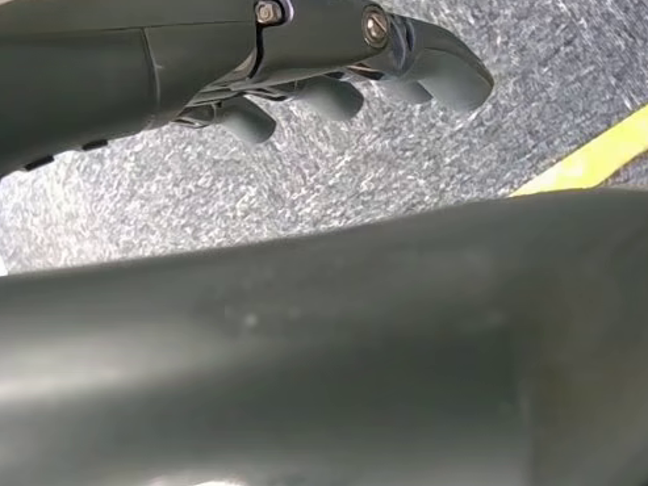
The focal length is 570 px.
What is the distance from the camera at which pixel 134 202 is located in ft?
3.970

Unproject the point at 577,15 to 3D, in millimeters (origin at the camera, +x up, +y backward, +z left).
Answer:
(262, -643, -291)

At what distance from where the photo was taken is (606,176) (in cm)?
65.6

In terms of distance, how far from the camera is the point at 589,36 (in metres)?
0.639

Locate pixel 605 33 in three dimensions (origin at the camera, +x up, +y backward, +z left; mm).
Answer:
(236, -630, -316)

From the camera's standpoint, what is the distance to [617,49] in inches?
24.64

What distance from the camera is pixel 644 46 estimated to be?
2.001ft

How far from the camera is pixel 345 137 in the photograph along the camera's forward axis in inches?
34.05

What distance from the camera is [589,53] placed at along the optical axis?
0.643m

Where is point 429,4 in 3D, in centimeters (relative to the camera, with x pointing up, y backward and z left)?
(31.6, -74.3, -13.9)

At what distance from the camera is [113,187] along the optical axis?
1242mm

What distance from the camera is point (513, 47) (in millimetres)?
691
